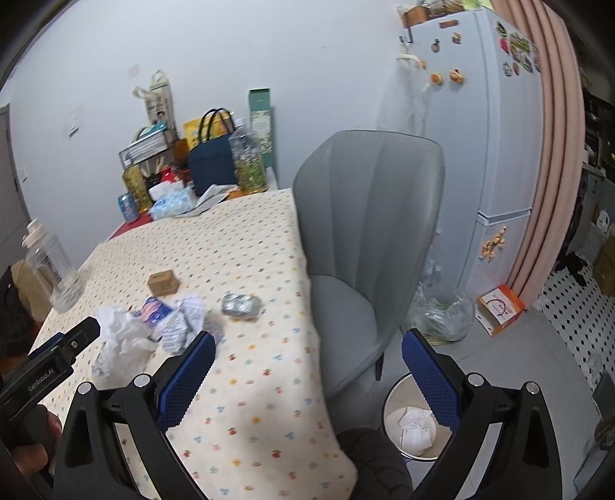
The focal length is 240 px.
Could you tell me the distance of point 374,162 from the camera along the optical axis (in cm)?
56.6

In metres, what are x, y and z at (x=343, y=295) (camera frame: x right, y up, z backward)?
(0.109, -0.096, -0.704)

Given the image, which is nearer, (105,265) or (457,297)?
(105,265)

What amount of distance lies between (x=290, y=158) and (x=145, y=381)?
3.589ft

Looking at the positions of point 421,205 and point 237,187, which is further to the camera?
point 237,187

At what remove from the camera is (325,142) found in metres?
0.659

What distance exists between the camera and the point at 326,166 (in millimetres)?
658

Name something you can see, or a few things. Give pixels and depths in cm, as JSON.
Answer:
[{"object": "plastic bag", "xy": [442, 315], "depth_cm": 85.5}, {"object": "foil wad", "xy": [241, 306], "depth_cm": 26.3}, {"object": "grey chair", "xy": [365, 239], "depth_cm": 63.2}, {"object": "white bin", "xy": [411, 423], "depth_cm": 54.4}, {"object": "fridge", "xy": [481, 135], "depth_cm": 58.8}, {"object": "orange box", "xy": [500, 308], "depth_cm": 89.3}]

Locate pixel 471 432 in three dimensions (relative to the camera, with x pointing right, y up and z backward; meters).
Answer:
(0.045, -0.046, -0.040)

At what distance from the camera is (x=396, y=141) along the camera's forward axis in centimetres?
50.3

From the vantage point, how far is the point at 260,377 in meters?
0.218

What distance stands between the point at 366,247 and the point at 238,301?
44.9 centimetres

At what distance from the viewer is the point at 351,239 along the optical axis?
677 millimetres

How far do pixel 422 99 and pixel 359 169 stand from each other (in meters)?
0.584

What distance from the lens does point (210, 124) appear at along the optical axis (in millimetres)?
695

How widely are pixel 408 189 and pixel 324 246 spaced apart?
1.131 feet

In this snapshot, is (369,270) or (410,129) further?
(410,129)

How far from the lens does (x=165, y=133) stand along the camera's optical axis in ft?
2.412
